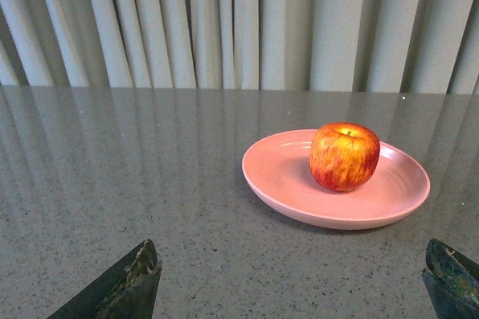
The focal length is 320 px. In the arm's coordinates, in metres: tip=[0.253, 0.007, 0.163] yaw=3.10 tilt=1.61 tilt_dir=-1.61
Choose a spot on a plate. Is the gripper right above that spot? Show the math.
Plate: at (276, 163)
Where the gripper would land: below the picture
Offset right in the picture ≈ 0.016 m
Offset up in the picture ≈ 0.267 m
Picture right, in the arm's axes = (cos(yaw), sin(yaw)) = (cos(3.10), sin(3.10)) = (-0.999, 0.042)
Picture up, in the arm's axes = (-sin(yaw), cos(yaw)) = (-0.042, -0.999)
Move = offset right × picture right + offset up × picture up = 0.016 × (-0.999, 0.042) + 0.267 × (-0.042, -0.999) = (-0.027, -0.266) m
New position = tip + move = (0.253, 0.007) + (-0.027, -0.266) = (0.226, -0.259) m
Distance to move = √((-0.027)² + (-0.266)²) = 0.267 m
Lined up (within 0.02 m)? 0.267 ≥ 0.02, so no
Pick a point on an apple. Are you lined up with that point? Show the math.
Apple: at (345, 148)
Where the gripper would land: below the picture
Offset right in the picture ≈ 0.075 m
Offset up in the picture ≈ 0.197 m
Picture right, in the arm's axes = (cos(yaw), sin(yaw)) = (cos(3.10), sin(3.10)) = (-0.999, 0.042)
Picture up, in the arm's axes = (-sin(yaw), cos(yaw)) = (-0.042, -0.999)
Move = offset right × picture right + offset up × picture up = 0.075 × (-0.999, 0.042) + 0.197 × (-0.042, -0.999) = (-0.083, -0.194) m
New position = tip + move = (0.253, 0.007) + (-0.083, -0.194) = (0.170, -0.187) m
Distance to move = √((-0.083)² + (-0.194)²) = 0.211 m
Lined up (within 0.02 m)? 0.211 ≥ 0.02, so no
